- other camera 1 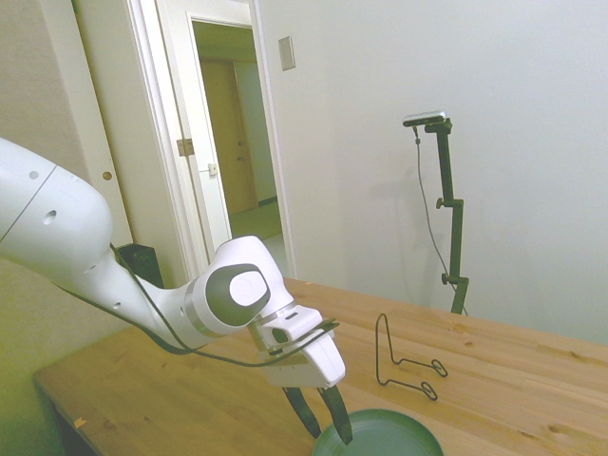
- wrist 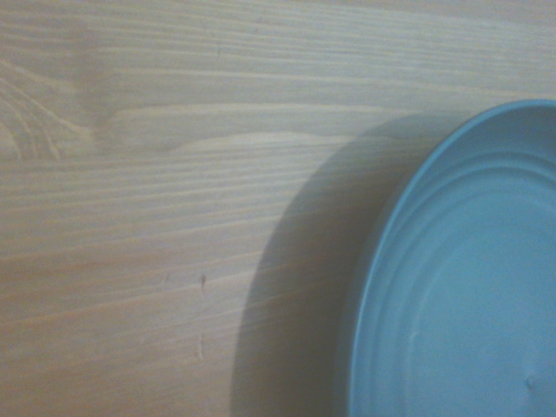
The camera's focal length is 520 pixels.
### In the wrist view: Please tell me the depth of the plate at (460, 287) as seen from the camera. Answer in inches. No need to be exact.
7

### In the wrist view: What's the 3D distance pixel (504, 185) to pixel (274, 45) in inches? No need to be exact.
4

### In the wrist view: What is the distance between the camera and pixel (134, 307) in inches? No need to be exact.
5

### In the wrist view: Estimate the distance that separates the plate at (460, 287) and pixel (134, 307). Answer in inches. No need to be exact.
4

